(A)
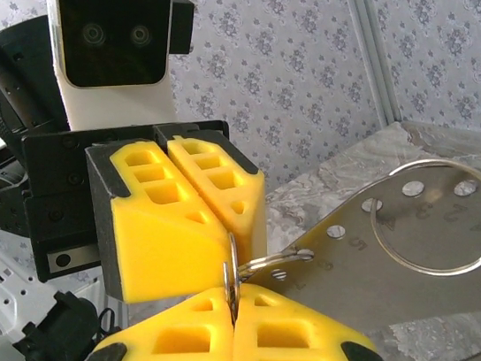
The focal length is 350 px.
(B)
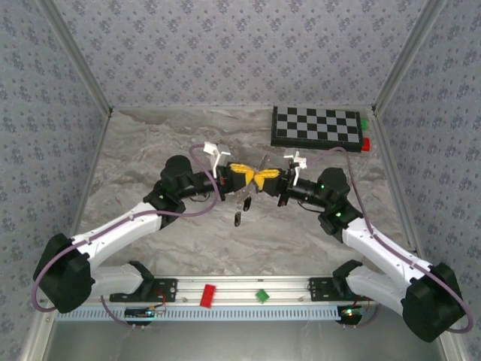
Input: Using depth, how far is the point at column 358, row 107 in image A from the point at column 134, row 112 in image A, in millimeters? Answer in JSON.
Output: {"result_mm": 797}
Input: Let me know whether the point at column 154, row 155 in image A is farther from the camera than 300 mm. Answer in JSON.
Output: {"result": false}
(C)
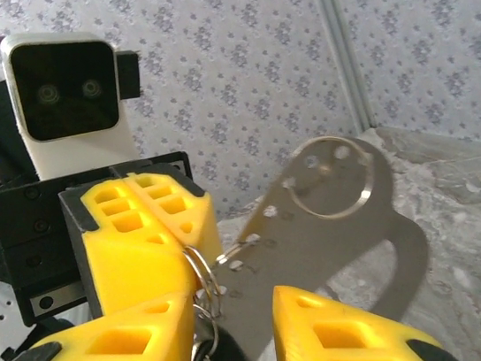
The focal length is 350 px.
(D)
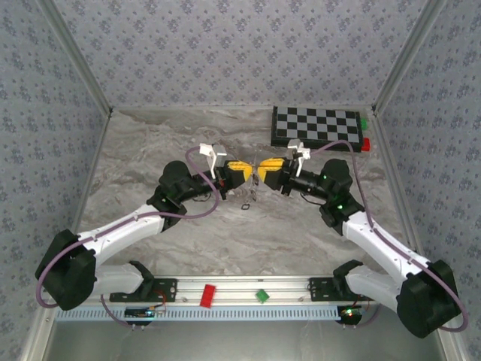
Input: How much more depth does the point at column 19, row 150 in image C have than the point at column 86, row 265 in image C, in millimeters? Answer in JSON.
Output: {"result_mm": 85}
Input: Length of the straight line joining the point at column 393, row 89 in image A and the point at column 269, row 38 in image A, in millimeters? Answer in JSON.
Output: {"result_mm": 331}
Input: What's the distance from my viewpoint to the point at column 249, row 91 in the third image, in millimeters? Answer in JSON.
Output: {"result_mm": 778}
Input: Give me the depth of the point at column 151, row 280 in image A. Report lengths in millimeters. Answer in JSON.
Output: {"result_mm": 101}
